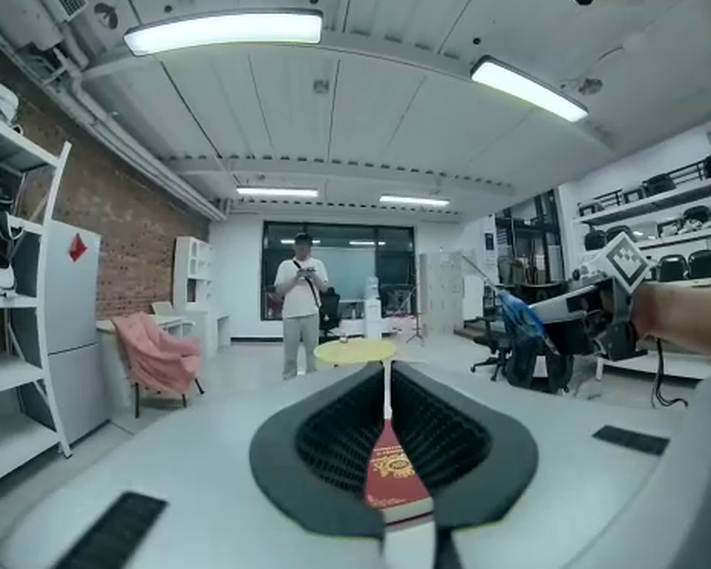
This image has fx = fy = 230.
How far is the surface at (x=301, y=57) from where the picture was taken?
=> 131 cm.
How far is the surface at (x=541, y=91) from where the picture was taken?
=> 100 cm.
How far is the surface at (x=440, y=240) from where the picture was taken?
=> 544 cm.
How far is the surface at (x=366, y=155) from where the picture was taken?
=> 287 cm.
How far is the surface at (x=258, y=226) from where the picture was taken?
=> 484 cm.
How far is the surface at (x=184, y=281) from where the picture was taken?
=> 343 cm.
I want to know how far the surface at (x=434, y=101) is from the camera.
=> 174 cm.
